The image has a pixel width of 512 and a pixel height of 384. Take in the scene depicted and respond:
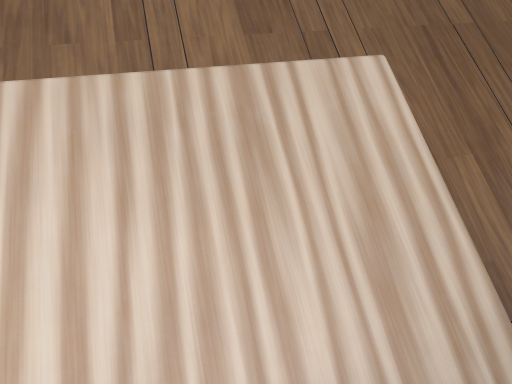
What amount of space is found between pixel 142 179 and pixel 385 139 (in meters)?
0.412

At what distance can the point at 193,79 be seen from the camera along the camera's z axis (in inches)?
26.48

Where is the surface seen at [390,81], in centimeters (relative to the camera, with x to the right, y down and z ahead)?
(25.5, -20.9, 74.0)

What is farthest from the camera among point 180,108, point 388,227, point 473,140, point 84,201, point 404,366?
point 473,140

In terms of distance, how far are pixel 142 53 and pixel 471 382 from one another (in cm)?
159.4

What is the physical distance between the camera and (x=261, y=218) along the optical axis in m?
0.579

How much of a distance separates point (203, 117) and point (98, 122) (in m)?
0.163

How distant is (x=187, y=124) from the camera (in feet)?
2.070

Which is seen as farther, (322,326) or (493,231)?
(493,231)

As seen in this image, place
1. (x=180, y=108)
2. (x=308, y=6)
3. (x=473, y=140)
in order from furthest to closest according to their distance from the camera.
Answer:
(x=308, y=6) → (x=473, y=140) → (x=180, y=108)

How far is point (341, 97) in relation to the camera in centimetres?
70.5

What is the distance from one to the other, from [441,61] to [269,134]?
1.619 m

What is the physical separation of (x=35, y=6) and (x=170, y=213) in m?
1.603

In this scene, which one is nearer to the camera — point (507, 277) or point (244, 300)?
point (244, 300)

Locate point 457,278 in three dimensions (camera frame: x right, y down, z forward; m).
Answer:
(0.301, 0.129, 0.584)

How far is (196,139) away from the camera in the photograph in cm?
62.1

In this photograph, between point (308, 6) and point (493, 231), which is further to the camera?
point (308, 6)

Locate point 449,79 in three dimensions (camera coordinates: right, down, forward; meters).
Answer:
(0.916, -0.533, 1.849)

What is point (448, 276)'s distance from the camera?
583 millimetres

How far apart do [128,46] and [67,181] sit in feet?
4.170

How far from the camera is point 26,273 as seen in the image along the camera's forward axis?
49.8 cm

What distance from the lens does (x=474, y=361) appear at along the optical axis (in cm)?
53.4

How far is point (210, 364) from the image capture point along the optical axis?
48.4cm
